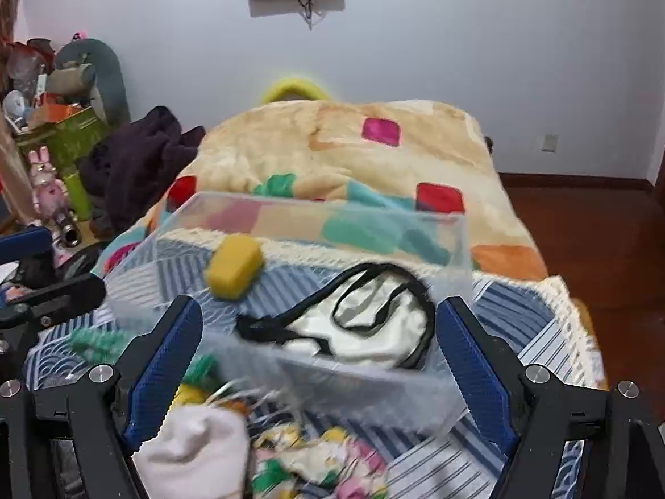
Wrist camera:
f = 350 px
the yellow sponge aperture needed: 46 mm
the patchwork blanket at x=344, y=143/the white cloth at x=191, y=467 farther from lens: the patchwork blanket
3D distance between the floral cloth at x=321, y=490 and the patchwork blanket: 627 mm
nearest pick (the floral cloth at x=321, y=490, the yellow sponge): the floral cloth
